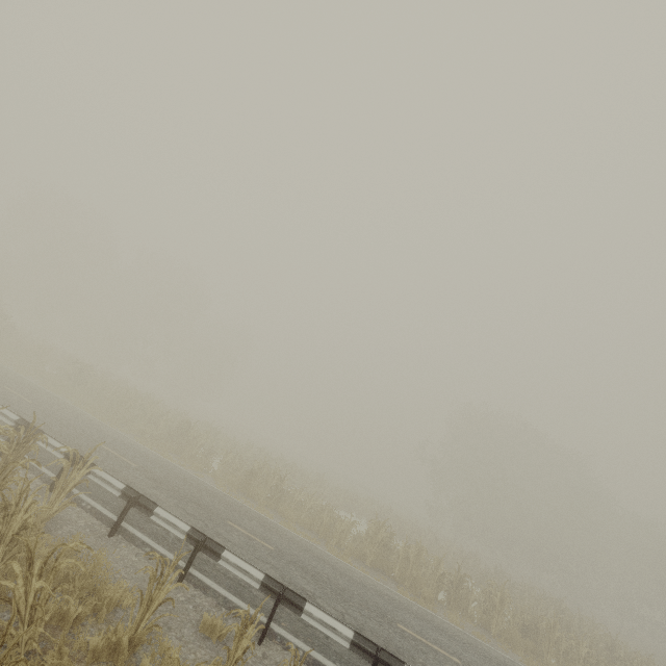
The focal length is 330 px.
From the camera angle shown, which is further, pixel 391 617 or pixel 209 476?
pixel 209 476

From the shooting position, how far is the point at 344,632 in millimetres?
6336

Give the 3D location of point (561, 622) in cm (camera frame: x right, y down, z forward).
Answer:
(1219, 1546, 1777)

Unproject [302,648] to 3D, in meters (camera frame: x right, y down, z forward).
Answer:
(-0.60, 6.17, 6.50)

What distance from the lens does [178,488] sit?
468 inches

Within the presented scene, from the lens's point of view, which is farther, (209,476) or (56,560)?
(209,476)

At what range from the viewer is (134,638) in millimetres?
4703

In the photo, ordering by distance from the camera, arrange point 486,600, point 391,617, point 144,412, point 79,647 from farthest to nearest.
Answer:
point 144,412 > point 486,600 > point 391,617 > point 79,647

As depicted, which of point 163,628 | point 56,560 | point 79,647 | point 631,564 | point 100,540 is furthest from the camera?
point 631,564

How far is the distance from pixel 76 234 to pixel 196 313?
17.4 metres

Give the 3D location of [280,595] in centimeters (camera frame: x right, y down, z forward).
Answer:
(-102, 511, 648)

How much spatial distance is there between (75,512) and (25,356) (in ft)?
69.4

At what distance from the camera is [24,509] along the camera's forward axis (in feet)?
16.0

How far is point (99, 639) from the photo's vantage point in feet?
14.7

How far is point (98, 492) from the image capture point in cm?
881

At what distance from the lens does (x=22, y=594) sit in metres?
4.01

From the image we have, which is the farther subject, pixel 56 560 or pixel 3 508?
pixel 3 508
